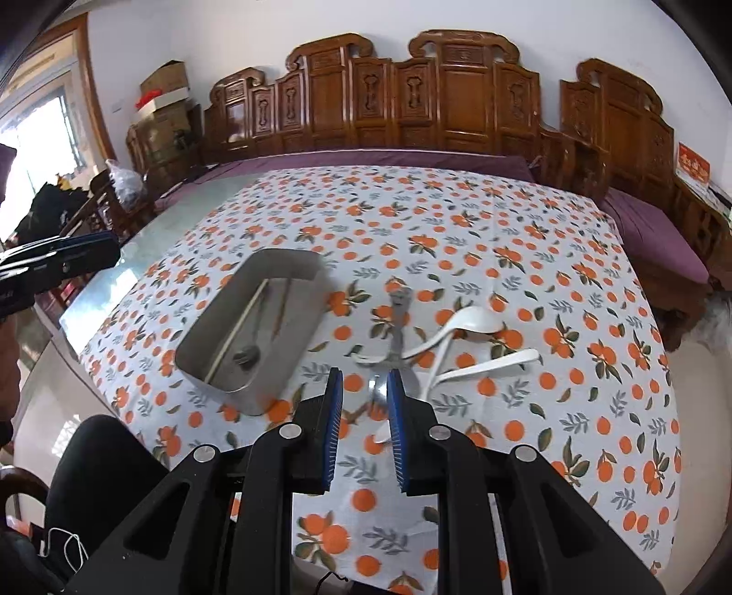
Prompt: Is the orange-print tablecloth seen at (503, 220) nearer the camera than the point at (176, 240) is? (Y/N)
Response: Y.

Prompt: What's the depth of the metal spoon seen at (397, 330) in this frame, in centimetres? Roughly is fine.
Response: About 32 centimetres.

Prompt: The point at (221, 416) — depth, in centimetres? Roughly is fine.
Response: About 26 centimetres.

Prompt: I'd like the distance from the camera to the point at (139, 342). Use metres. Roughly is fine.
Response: About 0.36 metres.

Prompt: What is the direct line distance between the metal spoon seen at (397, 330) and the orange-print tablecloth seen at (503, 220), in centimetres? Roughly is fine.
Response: About 32 centimetres.

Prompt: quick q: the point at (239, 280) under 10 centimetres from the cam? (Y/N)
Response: N.

